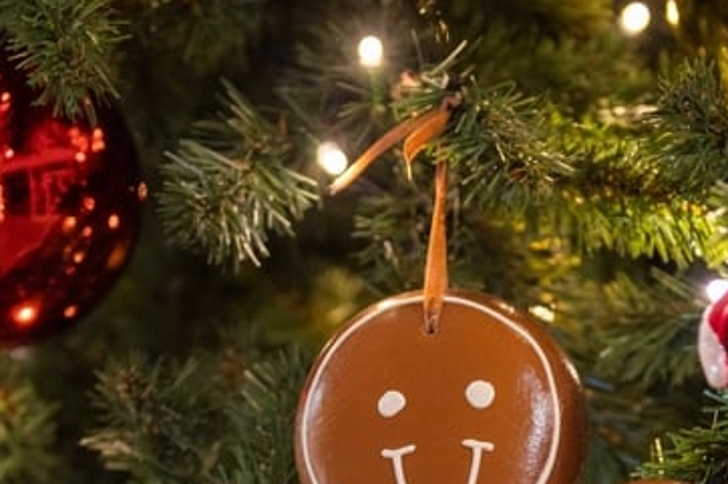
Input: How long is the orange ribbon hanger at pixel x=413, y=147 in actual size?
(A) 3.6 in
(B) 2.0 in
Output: (B)
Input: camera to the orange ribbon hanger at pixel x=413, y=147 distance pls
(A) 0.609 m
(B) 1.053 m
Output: (A)
